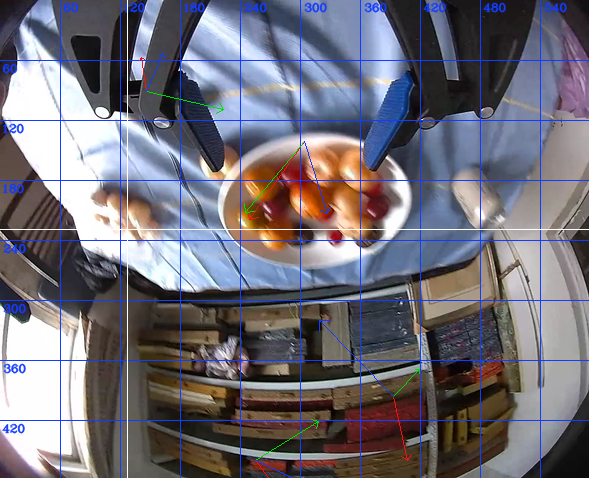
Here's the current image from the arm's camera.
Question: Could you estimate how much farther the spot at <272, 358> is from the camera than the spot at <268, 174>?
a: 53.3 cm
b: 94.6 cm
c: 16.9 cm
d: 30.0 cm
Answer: b

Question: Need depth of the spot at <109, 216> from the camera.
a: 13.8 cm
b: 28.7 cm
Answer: b

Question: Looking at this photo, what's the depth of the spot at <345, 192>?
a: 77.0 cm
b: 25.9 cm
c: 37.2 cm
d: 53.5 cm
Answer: b

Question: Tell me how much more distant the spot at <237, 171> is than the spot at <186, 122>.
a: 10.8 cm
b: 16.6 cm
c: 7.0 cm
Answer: b

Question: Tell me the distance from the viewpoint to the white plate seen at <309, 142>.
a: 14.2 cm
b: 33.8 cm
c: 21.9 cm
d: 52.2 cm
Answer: c

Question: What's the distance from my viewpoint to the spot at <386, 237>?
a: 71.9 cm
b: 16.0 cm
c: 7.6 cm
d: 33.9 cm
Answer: d

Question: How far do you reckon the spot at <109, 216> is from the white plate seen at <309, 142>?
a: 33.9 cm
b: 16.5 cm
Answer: a

